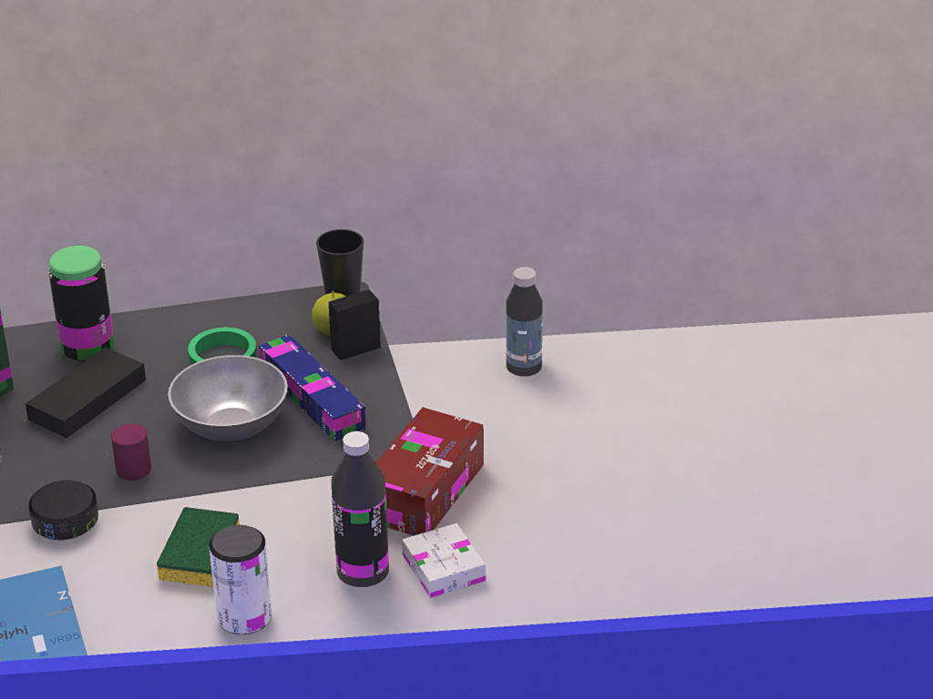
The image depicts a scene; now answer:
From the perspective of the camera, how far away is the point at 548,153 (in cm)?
322.9

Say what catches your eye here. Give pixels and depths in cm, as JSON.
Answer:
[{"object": "bottle", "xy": [524, 325], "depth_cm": 286.1}, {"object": "sponge", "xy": [192, 546], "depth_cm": 258.3}]

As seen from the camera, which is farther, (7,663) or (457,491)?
(457,491)

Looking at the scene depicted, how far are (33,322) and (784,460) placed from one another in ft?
4.139

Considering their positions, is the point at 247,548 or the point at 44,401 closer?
the point at 247,548

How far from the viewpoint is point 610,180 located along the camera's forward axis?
10.721 feet

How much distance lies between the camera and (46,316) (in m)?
3.322

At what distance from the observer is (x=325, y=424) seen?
9.184 ft

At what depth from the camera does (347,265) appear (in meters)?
2.990

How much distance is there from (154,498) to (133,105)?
70.2 cm

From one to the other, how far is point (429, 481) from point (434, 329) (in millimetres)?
811

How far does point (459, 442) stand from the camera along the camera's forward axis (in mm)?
2680

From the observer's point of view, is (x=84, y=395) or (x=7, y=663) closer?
(x=7, y=663)

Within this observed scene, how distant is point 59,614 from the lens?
8.241 ft

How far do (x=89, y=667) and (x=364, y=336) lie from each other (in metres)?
0.900

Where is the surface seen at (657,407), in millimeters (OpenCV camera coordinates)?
(260, 79, 2850)

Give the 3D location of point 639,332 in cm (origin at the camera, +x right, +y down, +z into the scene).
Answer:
(24.7, -2.4, 299.5)

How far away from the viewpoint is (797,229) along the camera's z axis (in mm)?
3352
